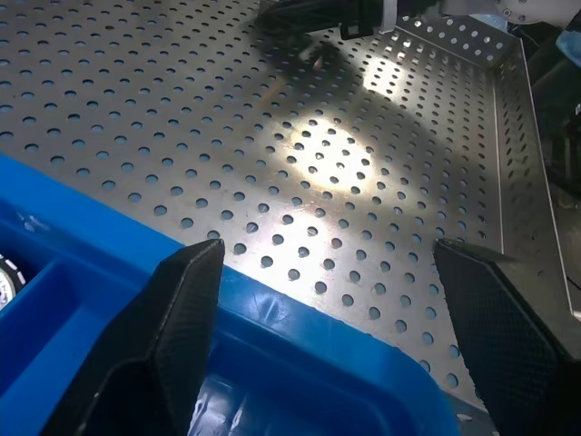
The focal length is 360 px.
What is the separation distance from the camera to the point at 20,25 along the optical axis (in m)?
0.227

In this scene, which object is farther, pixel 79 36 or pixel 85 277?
pixel 79 36

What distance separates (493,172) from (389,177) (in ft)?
0.347

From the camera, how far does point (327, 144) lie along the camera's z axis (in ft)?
0.809

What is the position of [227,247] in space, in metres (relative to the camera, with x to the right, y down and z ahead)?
(-0.031, 0.014, 0.176)

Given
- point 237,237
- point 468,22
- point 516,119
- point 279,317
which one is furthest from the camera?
point 468,22

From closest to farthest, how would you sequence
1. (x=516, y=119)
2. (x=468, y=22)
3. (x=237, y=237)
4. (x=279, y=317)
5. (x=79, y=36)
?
(x=279, y=317) < (x=237, y=237) < (x=79, y=36) < (x=516, y=119) < (x=468, y=22)

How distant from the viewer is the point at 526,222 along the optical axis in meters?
0.231

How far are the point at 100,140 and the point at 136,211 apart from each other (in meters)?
0.051

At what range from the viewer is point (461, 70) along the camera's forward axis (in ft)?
1.245

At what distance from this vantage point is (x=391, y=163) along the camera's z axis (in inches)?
9.94

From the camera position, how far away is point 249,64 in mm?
273

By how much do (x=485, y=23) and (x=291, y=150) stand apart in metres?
0.301

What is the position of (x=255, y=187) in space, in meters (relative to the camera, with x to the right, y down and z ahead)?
(-0.020, -0.018, 0.203)

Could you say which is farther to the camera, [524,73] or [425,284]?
[524,73]

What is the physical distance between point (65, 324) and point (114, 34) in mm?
211

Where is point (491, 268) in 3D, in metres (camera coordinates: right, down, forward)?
(0.043, 0.011, 0.075)

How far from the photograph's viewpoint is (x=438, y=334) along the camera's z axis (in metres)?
0.180

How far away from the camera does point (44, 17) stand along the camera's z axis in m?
0.238

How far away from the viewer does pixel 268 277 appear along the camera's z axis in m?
0.173

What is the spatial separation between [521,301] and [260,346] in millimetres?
68

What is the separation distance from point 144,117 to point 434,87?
264mm

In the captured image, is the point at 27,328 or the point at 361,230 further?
the point at 361,230
